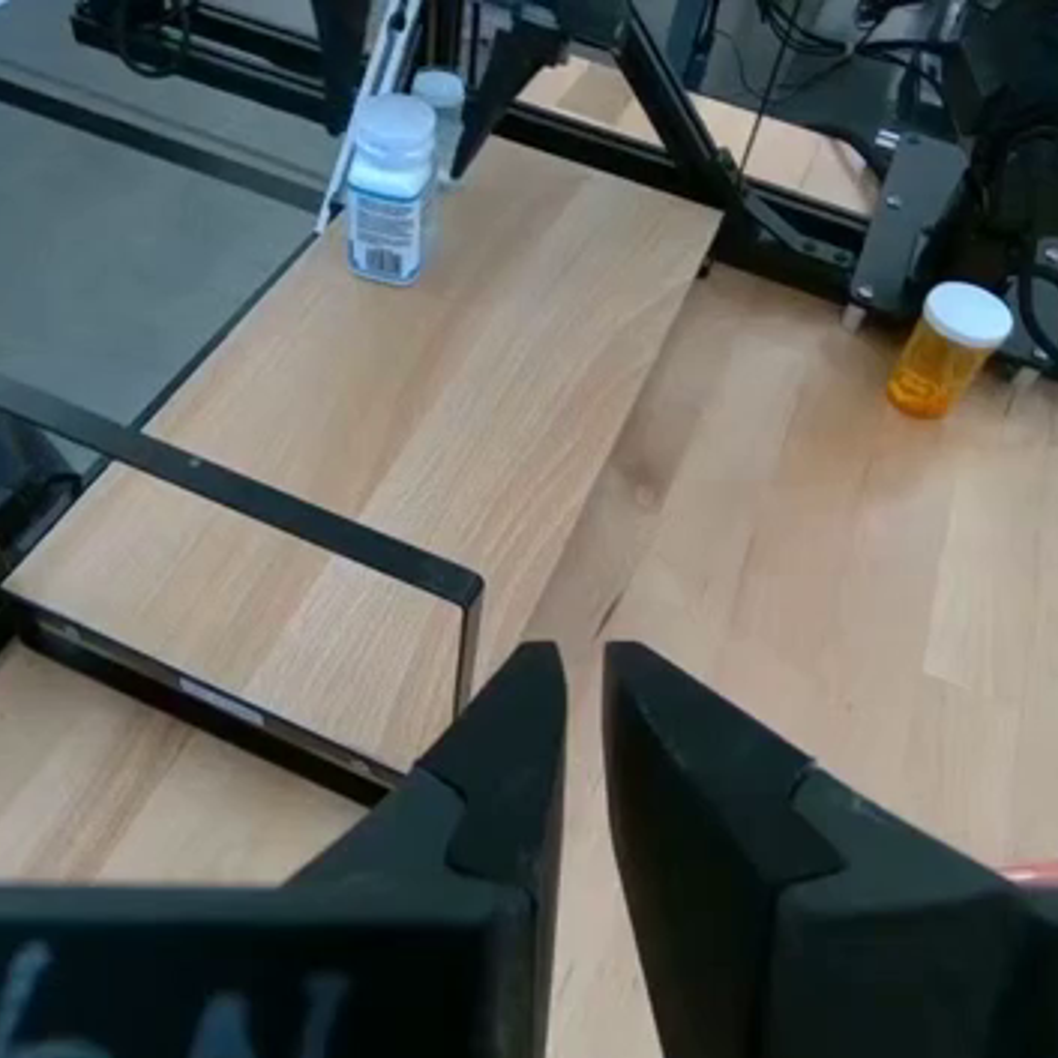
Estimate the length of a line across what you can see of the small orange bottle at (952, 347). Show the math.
True size ≈ 7.5 cm
Opposite edges: (918, 416), (981, 290)
Apparent size = √((981 − 918)² + (416 − 290)²) = 141 px
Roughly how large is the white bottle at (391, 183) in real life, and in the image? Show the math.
True size ≈ 9.1 cm
Opposite edges: (391, 97), (391, 283)
Apparent size = 283 − 97 = 186 px
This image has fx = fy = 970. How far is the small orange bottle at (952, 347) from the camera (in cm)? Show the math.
Distance from the camera = focal length × true size / apparent size = 970 × 7.5 / 141 = 51.6 cm
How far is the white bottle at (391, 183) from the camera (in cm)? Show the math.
Distance from the camera = focal length × true size / apparent size = 970 × 9.1 / 186 = 47.5 cm
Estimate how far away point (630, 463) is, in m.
0.520
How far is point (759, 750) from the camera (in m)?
0.079
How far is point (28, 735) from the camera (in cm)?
39.7
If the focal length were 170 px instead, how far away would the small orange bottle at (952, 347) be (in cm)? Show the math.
Distance from the camera = focal length × true size / apparent size = 170 × 7.5 / 141 = 9.0 cm
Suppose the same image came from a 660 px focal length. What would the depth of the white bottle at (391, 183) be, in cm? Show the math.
Distance from the camera = focal length × true size / apparent size = 660 × 9.1 / 186 = 32.3 cm
